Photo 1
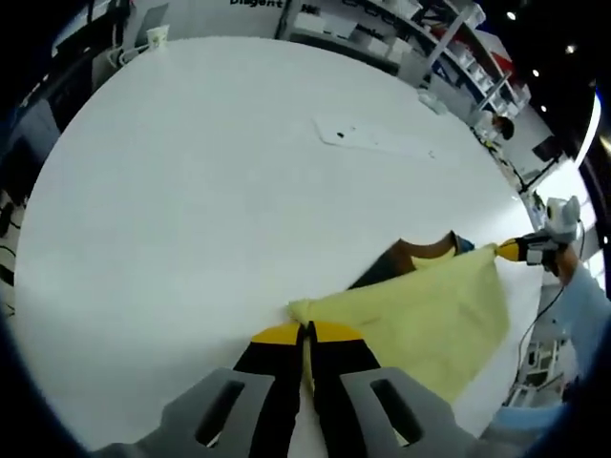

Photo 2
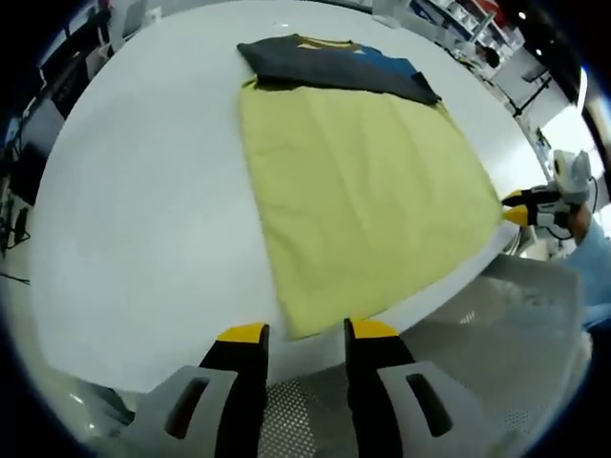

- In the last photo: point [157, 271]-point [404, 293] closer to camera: Point [157, 271].
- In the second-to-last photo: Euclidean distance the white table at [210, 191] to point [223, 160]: 4 cm.
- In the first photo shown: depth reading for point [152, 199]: 13 cm.
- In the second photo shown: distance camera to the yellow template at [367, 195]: 17 cm.
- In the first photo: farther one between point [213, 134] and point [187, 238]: Point [213, 134].
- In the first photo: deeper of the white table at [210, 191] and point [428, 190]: Point [428, 190].
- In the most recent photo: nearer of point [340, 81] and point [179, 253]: Point [179, 253].
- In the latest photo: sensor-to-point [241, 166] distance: 15 cm.
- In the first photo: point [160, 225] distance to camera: 13 cm.
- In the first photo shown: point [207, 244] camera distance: 14 cm.
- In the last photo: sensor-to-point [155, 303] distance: 11 cm.
